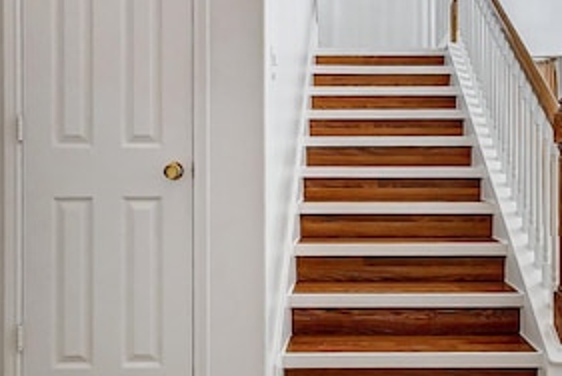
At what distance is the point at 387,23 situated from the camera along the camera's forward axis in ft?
22.6

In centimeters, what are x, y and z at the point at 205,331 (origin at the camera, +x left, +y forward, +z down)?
(26, 241, 49)

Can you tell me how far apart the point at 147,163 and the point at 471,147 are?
7.33 ft

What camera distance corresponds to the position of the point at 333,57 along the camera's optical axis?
17.6 feet

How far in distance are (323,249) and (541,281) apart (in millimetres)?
992

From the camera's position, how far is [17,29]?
2426 mm

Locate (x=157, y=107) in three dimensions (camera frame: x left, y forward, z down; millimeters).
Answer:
(430, 2417, -287)

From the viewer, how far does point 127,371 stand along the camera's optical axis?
2.44 metres

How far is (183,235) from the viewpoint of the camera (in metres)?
2.41

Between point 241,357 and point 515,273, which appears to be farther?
point 515,273

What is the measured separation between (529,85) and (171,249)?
70.7 inches

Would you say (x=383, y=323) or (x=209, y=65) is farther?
(x=383, y=323)

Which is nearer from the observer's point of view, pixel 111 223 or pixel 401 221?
pixel 111 223

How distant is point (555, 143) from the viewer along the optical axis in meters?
2.74

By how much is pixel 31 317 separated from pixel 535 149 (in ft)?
7.27

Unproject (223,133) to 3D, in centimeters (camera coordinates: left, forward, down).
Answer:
(20, 240, -19)

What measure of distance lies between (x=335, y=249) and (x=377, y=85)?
1.99 meters

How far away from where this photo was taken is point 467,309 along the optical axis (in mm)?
2950

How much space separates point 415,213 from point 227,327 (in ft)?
4.69

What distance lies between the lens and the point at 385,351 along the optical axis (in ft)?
9.01

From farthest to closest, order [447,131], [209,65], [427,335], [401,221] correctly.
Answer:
[447,131] > [401,221] > [427,335] > [209,65]

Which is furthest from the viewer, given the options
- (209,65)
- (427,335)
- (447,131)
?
(447,131)

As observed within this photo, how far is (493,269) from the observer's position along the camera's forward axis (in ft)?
10.4
